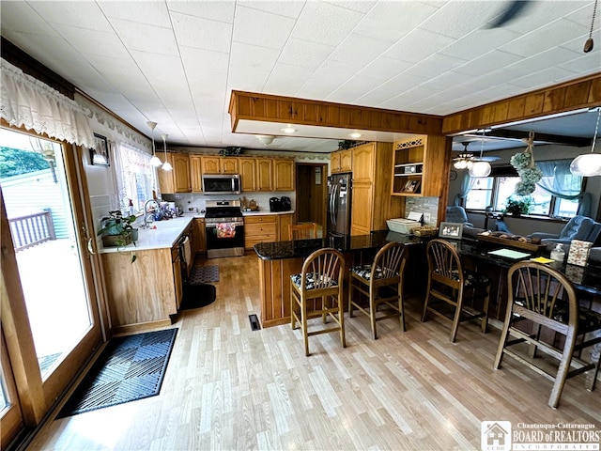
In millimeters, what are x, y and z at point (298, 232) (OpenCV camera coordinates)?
(-56, 167, 5703)

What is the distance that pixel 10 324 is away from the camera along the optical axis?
136cm

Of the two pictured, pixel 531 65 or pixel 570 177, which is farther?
pixel 570 177

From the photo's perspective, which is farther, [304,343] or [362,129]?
[362,129]

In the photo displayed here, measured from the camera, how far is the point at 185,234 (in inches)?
147

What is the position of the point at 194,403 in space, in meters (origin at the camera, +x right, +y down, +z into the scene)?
(-0.73, 1.23, 1.67)

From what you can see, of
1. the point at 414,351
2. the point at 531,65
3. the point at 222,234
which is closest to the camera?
the point at 531,65

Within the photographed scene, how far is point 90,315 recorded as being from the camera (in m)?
2.16

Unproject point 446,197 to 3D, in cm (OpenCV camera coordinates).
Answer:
(197, -37, 324)

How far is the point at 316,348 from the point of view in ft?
7.36

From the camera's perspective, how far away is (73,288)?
6.74ft

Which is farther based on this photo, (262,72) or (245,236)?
(245,236)

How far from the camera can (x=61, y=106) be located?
1.75 metres

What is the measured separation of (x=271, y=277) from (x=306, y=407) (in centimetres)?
120

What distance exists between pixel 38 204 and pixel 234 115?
1647 mm

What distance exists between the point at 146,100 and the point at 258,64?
149 centimetres

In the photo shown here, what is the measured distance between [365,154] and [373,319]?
235cm

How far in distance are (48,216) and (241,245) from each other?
3403mm

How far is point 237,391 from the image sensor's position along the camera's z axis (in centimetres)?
176

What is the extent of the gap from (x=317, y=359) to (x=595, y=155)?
2.66 meters

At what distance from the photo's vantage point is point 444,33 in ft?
4.39

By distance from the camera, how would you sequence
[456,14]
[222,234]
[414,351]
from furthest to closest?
[222,234], [414,351], [456,14]

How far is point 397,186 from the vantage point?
11.9 feet
